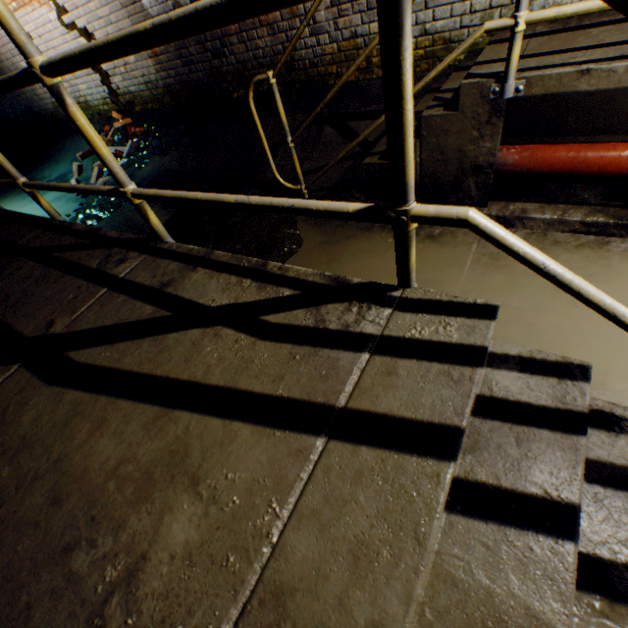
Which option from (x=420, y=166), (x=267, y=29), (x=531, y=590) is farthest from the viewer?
(x=267, y=29)

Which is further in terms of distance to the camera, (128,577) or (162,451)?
(162,451)

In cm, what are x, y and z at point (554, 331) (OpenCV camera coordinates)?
(140, 10, 182)

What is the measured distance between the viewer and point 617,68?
5.34 ft

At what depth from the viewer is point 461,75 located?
254 cm

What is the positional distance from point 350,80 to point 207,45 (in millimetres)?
2070

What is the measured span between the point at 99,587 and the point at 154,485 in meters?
0.20

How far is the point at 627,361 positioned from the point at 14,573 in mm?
2497

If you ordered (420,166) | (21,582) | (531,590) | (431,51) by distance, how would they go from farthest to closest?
(431,51) > (420,166) > (21,582) > (531,590)

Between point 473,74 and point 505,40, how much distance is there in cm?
65

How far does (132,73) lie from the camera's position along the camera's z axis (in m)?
5.07

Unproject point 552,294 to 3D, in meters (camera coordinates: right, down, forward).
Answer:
(1.50, -0.12, 1.98)

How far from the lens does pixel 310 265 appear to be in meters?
2.76

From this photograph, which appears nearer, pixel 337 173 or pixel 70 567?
pixel 70 567

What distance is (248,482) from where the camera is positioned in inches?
28.6

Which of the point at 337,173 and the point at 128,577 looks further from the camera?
the point at 337,173

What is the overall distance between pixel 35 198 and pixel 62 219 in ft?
0.59

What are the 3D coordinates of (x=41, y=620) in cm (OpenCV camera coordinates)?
(-56, 63, 65)

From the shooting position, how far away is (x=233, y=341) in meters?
1.03

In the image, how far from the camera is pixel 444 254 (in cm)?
244

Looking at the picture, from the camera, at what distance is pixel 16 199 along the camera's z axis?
6617 millimetres

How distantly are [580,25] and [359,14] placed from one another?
1.94 metres

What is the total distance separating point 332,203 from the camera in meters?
0.89
